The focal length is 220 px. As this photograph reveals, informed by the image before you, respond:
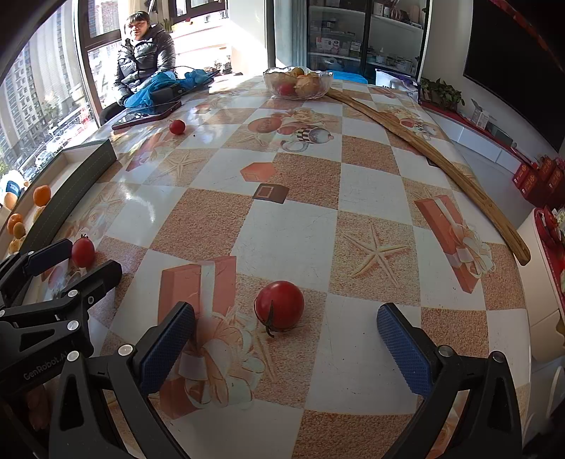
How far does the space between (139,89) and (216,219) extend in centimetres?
141.0

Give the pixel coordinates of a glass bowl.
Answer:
(298, 84)

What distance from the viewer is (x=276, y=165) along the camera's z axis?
18.9 centimetres

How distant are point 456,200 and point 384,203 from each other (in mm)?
93

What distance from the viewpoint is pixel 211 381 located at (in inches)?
3.51

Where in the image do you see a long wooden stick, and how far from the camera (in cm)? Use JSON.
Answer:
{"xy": [434, 159], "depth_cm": 19.6}

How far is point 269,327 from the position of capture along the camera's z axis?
0.316 ft

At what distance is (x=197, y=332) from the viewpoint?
0.104 meters

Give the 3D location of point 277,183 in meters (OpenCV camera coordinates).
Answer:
(-0.006, -0.047, 0.173)

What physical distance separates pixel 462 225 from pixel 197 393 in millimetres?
234

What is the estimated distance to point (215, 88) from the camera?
391 mm

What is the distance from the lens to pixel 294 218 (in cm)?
15.1

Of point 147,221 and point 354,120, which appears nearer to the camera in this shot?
point 147,221

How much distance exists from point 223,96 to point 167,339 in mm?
415

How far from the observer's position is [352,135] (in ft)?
0.762

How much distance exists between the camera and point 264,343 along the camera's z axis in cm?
10.2

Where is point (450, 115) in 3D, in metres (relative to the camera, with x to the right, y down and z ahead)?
(1.428, -1.087, 1.226)

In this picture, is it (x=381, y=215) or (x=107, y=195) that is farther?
(x=107, y=195)

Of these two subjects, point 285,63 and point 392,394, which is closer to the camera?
point 392,394
